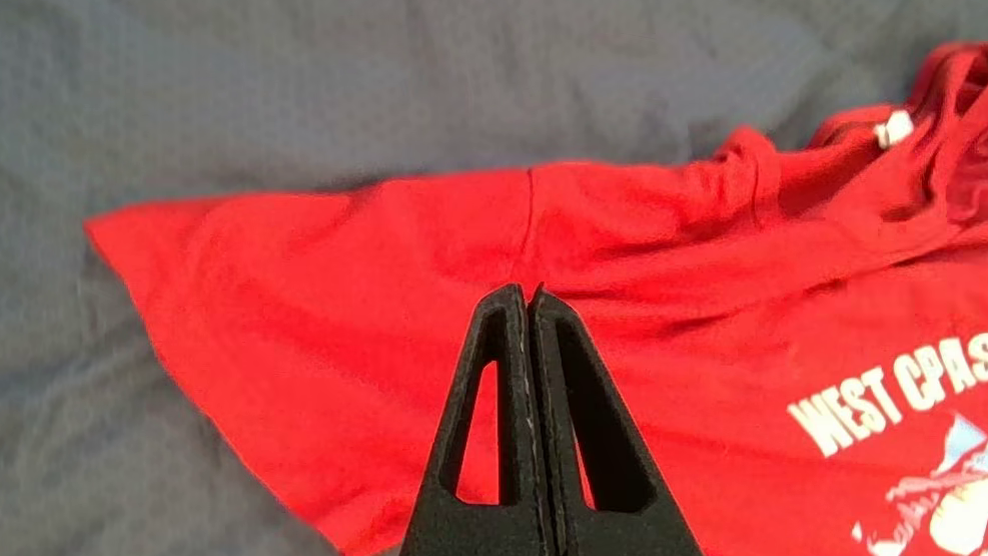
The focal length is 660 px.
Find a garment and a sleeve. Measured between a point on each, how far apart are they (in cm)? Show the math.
Garment: pixel (838, 295), depth ≈ 29.7 cm
Sleeve: pixel (303, 293), depth ≈ 23.2 cm
Difference across the image ≈ 22.8 cm
Depth difference = 29.7 − 23.2 = 6.5 cm
Distance = √(difference across the image² + depth difference²) = √(22.8² + 6.5²) = 23.7 cm
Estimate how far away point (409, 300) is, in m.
0.238
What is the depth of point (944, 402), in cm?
29.8
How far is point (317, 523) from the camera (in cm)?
21.8
